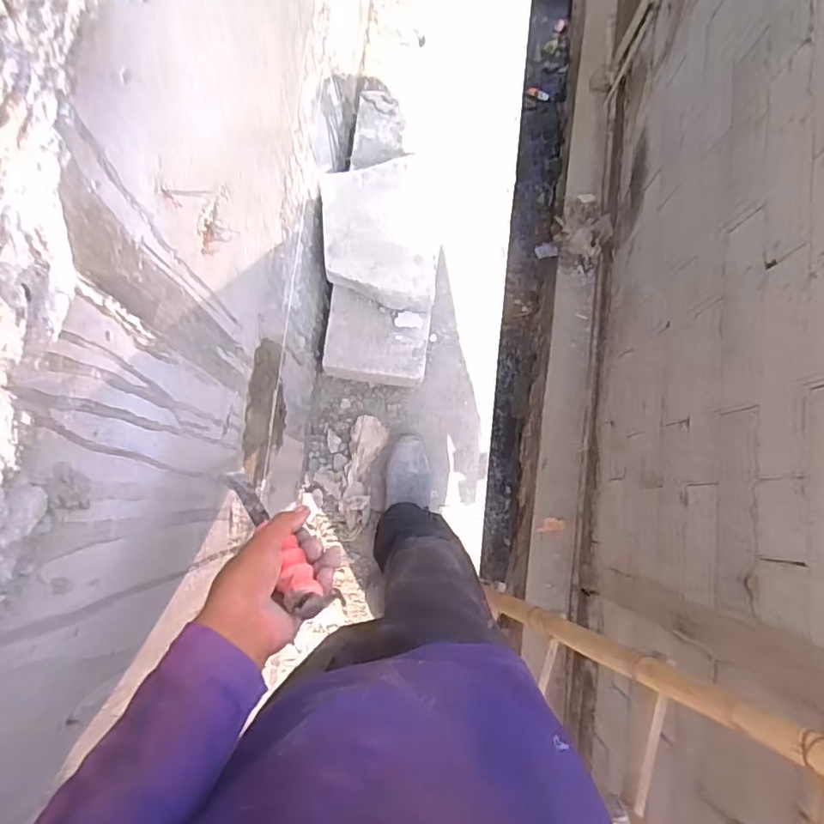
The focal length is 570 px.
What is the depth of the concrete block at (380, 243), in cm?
107.0
